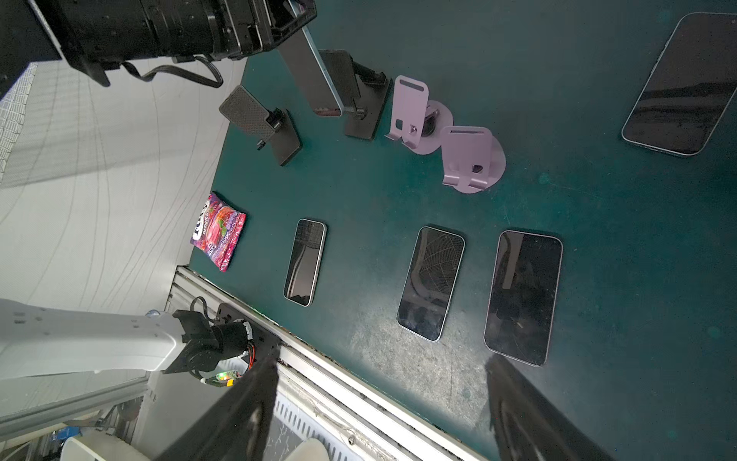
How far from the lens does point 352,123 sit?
1.615 ft

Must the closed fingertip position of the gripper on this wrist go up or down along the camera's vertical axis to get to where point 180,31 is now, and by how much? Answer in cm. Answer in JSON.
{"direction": "up", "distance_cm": 20.7}

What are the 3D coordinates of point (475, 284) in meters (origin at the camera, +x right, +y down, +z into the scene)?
(0.129, 0.080, 0.358)

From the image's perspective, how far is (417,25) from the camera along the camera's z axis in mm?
469

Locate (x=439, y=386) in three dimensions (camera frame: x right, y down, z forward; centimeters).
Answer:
(8.0, 21.1, 35.7)

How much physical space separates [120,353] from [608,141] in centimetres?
65.1

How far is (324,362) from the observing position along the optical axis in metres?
0.45

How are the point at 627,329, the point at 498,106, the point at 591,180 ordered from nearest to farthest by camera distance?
the point at 627,329 < the point at 591,180 < the point at 498,106

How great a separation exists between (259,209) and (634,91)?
0.65 meters

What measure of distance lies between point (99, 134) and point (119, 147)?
3.6 centimetres

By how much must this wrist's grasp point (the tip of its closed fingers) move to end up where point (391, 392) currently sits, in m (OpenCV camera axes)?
(0.015, 0.186, 0.292)

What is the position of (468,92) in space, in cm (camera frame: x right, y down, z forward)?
(13.5, -19.0, 40.5)

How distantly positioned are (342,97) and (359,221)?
7.66 inches

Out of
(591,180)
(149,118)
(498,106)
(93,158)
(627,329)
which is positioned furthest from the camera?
(149,118)

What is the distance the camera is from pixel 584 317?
0.979ft

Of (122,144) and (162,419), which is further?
(162,419)

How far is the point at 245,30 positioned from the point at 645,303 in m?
0.48

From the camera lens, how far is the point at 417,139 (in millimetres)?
377

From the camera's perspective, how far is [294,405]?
0.46 metres

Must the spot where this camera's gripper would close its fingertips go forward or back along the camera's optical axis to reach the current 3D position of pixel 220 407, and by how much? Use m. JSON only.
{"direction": "back", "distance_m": 0.027}

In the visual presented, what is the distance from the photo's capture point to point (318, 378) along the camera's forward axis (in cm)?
44.6

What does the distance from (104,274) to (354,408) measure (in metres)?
0.62

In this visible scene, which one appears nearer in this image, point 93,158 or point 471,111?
point 471,111

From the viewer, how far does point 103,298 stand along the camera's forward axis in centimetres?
58.1

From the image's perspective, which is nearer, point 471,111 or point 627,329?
point 627,329

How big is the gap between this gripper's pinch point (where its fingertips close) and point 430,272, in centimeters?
29.7

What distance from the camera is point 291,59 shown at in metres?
0.33
